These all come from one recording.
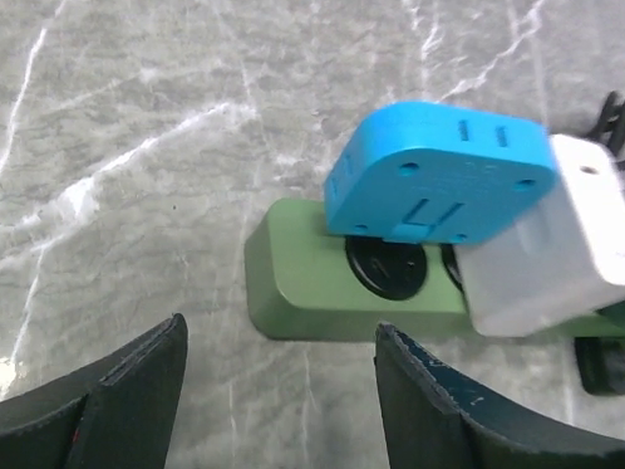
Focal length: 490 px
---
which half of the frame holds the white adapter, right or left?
right
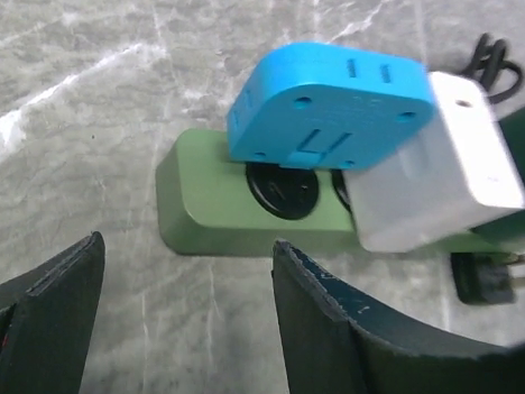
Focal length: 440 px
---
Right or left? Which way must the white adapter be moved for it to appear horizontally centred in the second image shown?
left
